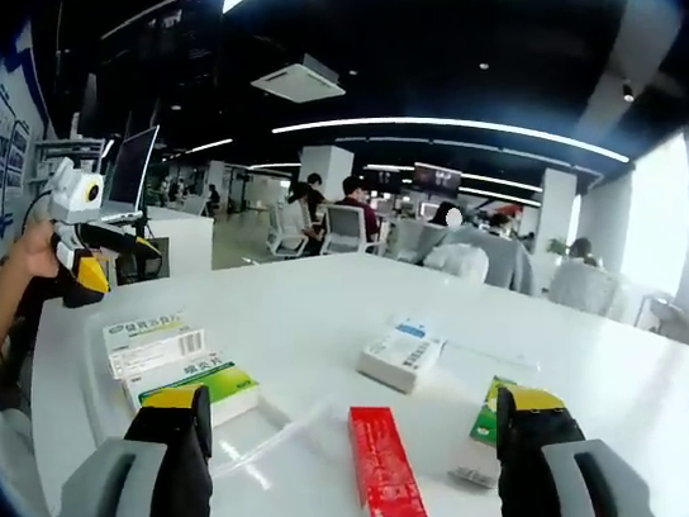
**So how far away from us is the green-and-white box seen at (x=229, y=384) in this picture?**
215 millimetres

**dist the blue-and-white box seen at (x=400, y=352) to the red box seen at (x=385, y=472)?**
186 millimetres

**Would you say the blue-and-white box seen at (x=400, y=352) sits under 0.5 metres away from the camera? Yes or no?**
Yes

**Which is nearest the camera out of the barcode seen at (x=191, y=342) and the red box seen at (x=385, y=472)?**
The red box

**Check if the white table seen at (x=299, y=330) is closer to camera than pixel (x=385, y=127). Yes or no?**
Yes

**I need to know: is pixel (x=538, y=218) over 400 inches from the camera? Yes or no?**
No

